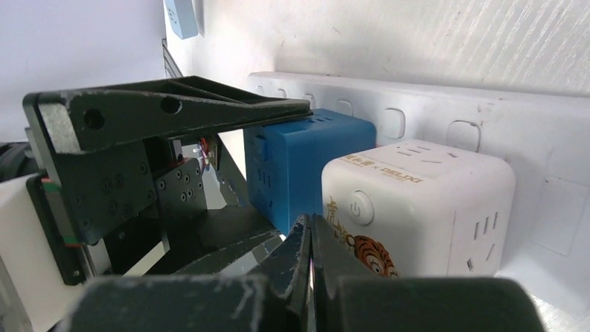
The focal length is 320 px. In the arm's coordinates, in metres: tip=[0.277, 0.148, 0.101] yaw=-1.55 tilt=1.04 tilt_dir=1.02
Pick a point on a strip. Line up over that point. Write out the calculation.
Strip: pixel (565, 149)
Where the gripper would land: (429, 179)
Gap right in the picture: about 0.070 m
Gap up in the picture: about 0.041 m
Picture right, in the arm's axes = (cos(yaw), sin(yaw)) = (cos(-1.55), sin(-1.55)) = (0.021, -1.000)
Picture up, in the arm's axes = (-sin(yaw), cos(yaw)) = (1.000, 0.021)
Move = gap right * picture right + gap up * picture up = 0.070 * (0.021, -1.000) + 0.041 * (1.000, 0.021) = (0.042, -0.069) m
Goal = tip + move = (0.277, 0.148) + (0.042, -0.069) = (0.319, 0.079) m
Distance to move = sqrt(0.042^2 + (-0.069)^2) = 0.081 m
Lined up already (within 0.02 m)? 0.081 >= 0.02, so no
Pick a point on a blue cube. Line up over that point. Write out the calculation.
Blue cube: pixel (312, 164)
Where the gripper would land: (429, 179)
Gap right in the picture: about -0.023 m
Gap up in the picture: about 0.017 m
Picture right, in the arm's axes = (cos(yaw), sin(yaw)) = (cos(-1.55), sin(-1.55)) = (0.021, -1.000)
Picture up, in the arm's axes = (-sin(yaw), cos(yaw)) = (1.000, 0.021)
Move = gap right * picture right + gap up * picture up = -0.023 * (0.021, -1.000) + 0.017 * (1.000, 0.021) = (0.017, 0.023) m
Goal = tip + move = (0.277, 0.148) + (0.017, 0.023) = (0.294, 0.171) m
Distance to move = sqrt(0.017^2 + 0.023^2) = 0.029 m
Lined up already (within 0.02 m)? 0.029 >= 0.02, so no
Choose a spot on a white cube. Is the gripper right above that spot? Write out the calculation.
White cube: pixel (417, 202)
Where the gripper would land: (429, 179)
Gap right in the picture: about 0.051 m, ignoring height (the point only appears left of the landing spot because of the viewpoint)
Gap up in the picture: about 0.027 m, ignoring height (the point only appears below the landing spot because of the viewpoint)
Picture right, in the arm's axes = (cos(yaw), sin(yaw)) = (cos(-1.55), sin(-1.55)) = (0.021, -1.000)
Picture up, in the arm's axes = (-sin(yaw), cos(yaw)) = (1.000, 0.021)
Move = gap right * picture right + gap up * picture up = 0.051 * (0.021, -1.000) + 0.027 * (1.000, 0.021) = (0.028, -0.050) m
Goal = tip + move = (0.277, 0.148) + (0.028, -0.050) = (0.305, 0.098) m
Distance to move = sqrt(0.028^2 + (-0.050)^2) = 0.057 m
Lined up (within 0.02 m)? 0.057 >= 0.02, so no
